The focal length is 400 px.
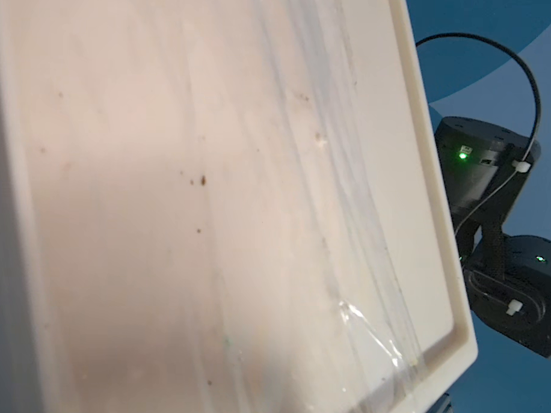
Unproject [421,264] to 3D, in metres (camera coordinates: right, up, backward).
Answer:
(0.053, -0.021, -0.182)

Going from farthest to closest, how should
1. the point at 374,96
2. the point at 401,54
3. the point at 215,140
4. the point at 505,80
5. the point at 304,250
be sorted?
the point at 505,80, the point at 401,54, the point at 374,96, the point at 304,250, the point at 215,140

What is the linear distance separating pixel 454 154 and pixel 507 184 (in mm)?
40

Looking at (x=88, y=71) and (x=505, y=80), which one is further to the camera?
(x=505, y=80)

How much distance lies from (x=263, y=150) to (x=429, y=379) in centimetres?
10.5

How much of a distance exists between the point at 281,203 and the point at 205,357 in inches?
1.78

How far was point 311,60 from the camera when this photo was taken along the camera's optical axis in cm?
13.7

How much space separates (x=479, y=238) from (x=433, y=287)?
223mm

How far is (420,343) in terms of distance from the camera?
168 millimetres

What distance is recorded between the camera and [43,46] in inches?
2.47

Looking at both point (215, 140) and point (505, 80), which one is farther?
point (505, 80)

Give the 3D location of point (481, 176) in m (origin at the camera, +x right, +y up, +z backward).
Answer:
(0.144, 0.021, -0.359)

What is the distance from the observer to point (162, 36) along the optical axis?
0.286 ft

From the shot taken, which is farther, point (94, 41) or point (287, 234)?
point (287, 234)

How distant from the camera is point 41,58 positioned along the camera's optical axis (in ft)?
0.204

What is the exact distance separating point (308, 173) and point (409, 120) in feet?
0.290

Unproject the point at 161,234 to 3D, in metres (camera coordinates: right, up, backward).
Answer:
(-0.023, -0.005, -0.078)

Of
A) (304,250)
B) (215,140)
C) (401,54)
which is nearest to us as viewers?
(215,140)

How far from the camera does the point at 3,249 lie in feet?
0.184

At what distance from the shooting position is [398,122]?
0.611 ft

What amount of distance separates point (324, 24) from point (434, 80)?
23.92 inches

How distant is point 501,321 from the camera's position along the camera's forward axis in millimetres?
375

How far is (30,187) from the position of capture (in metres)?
0.057
